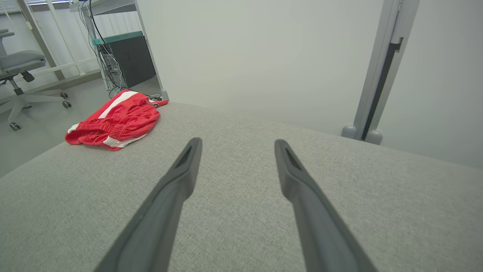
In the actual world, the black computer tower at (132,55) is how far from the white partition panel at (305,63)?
1906 millimetres

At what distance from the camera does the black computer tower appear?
1838 millimetres

